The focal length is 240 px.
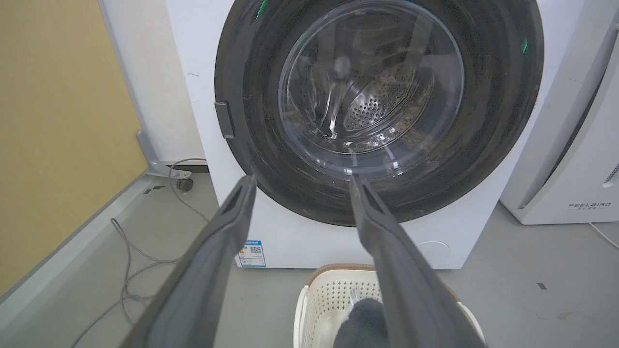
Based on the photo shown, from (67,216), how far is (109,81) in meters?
0.477

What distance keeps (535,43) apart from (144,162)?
4.097ft

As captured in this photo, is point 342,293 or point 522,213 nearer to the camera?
point 342,293

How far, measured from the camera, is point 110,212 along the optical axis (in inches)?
34.46

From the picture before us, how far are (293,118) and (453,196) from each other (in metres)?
0.330

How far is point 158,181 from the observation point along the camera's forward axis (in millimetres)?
1103

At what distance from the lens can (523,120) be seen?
351 mm

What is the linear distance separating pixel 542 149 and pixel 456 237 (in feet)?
1.405

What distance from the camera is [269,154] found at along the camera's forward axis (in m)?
0.431

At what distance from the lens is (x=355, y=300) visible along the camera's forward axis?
477 mm

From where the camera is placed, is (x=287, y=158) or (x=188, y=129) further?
(x=188, y=129)

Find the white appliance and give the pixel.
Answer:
(580, 159)

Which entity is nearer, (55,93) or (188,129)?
(55,93)

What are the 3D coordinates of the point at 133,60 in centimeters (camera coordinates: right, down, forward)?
(-65.2, -40.7, 86.5)

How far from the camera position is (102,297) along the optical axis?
0.627 meters

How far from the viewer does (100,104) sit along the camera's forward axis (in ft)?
2.612

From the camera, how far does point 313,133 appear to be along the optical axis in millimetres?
466

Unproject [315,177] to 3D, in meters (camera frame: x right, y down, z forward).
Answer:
(0.017, 0.018, 0.467)
